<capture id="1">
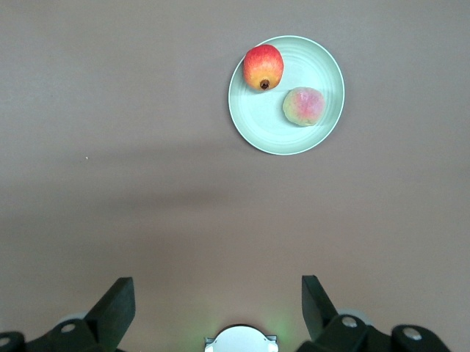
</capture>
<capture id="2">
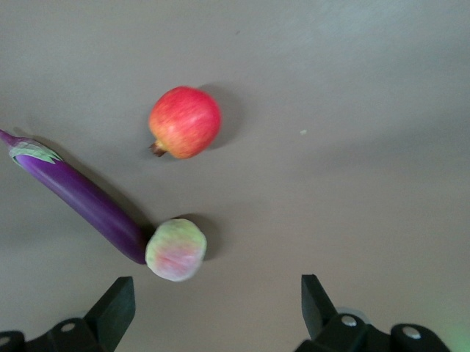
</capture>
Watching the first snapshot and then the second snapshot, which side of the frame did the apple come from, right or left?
Right
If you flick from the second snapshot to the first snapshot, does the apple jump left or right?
Right
